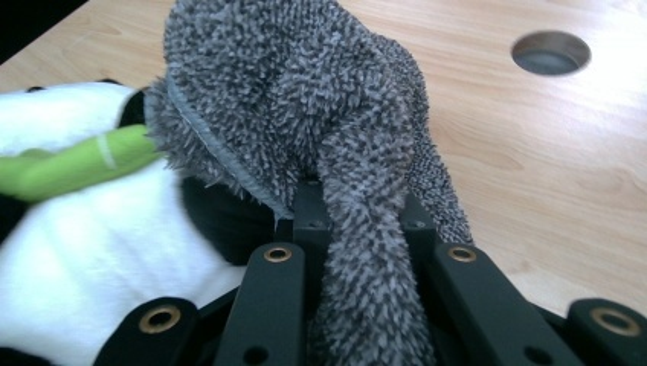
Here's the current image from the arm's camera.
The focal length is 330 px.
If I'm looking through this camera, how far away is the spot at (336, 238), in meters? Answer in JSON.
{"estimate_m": 0.076}
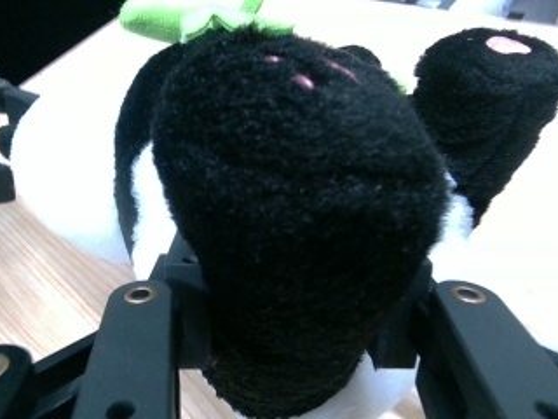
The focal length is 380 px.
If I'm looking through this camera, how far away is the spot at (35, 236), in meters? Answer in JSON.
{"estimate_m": 0.298}
